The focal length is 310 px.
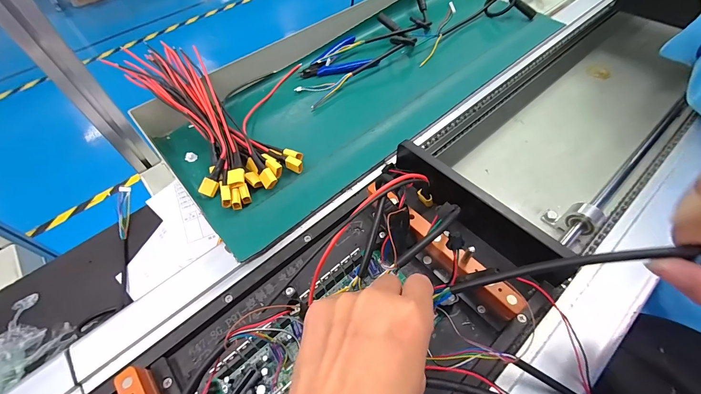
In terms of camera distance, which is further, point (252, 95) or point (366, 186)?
point (252, 95)

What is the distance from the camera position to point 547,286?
26.8 centimetres

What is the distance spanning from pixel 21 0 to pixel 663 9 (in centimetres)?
84.4

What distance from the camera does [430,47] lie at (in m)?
0.467

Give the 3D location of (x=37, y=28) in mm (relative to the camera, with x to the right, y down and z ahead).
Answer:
(-355, -192, 356)

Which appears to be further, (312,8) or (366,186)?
(312,8)

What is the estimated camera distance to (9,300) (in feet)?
1.302

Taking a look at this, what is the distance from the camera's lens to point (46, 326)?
0.382 m

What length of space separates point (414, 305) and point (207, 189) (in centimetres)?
26.1

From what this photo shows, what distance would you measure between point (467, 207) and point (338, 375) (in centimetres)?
22.7

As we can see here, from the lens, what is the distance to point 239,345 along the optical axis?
0.246m

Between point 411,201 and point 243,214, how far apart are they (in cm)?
17.8

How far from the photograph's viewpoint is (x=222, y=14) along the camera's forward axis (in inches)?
86.05

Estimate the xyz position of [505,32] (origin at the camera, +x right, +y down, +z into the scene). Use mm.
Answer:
(241, -255, 485)

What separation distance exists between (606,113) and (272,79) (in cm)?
53.3

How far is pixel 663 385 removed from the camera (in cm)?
37.0

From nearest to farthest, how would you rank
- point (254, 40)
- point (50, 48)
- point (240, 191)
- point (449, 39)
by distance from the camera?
point (240, 191) → point (50, 48) → point (449, 39) → point (254, 40)

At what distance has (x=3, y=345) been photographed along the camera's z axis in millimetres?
347

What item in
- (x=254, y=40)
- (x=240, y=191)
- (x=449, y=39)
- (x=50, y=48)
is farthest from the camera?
(x=254, y=40)

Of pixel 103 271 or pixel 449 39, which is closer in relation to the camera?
pixel 103 271

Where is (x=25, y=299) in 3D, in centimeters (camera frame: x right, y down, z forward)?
(-41.3, 13.0, 39.7)

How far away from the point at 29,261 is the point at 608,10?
3.311 ft

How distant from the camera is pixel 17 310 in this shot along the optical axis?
0.387 meters
